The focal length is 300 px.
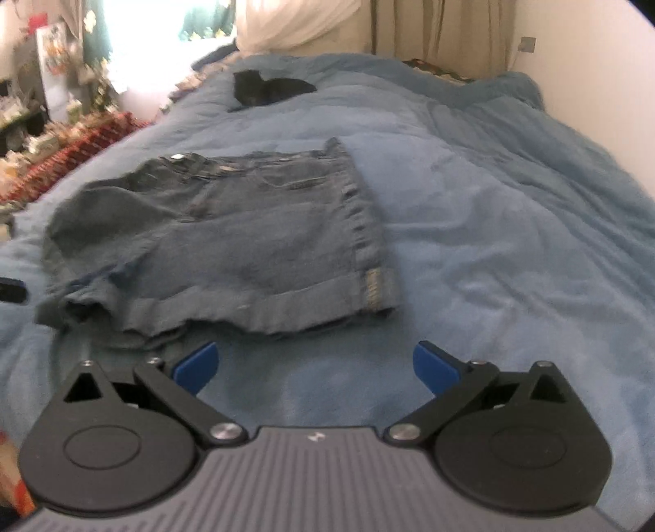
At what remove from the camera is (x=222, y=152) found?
1.804ft

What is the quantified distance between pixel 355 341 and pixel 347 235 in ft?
0.324

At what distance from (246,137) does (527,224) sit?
0.571 meters

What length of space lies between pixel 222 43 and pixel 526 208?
2.022m

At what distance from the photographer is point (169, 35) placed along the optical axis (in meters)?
1.480

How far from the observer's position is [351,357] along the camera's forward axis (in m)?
0.190

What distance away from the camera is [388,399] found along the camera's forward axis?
6.47 inches

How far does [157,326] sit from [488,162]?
801mm

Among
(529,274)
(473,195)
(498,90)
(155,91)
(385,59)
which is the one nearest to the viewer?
(529,274)

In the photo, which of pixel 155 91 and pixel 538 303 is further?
pixel 155 91

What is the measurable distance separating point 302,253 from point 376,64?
53.65 inches

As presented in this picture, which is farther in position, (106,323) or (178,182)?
(178,182)

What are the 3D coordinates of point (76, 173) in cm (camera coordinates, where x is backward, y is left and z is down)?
(-55.6, 60.6, -23.9)

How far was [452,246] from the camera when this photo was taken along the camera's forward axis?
27.8cm

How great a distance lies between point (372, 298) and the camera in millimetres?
204

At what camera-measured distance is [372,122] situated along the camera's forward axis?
0.566m

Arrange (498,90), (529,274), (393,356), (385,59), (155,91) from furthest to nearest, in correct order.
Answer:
(155,91), (385,59), (498,90), (529,274), (393,356)

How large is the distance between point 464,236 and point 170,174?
0.405 m

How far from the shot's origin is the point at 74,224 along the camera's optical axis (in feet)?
1.014

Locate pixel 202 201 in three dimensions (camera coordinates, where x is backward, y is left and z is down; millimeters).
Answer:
(-345, 140, -82)

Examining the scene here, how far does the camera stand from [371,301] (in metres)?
0.203

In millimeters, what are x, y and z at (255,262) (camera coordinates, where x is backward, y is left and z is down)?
(-253, 52, -5)

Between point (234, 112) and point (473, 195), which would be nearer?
point (473, 195)
